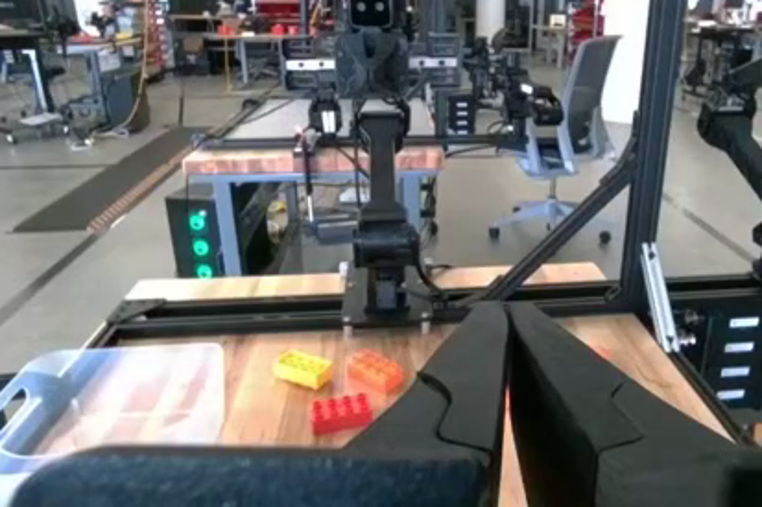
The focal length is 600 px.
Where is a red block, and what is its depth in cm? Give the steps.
Position in the image: (342, 413)
Opposite edges: (310, 419), (370, 407)
Apparent span = √((370 − 310)² + (419 − 407)²) = 61 px
True span ≈ 6.2 cm
Depth = focal length × true span ÷ apparent span = 600 × 6.2 ÷ 61 = 61.0 cm
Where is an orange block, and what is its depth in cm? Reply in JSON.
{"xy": [375, 371], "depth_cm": 70.0}
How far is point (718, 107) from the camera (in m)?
1.012
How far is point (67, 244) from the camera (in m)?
3.156
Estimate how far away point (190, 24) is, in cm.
521.1
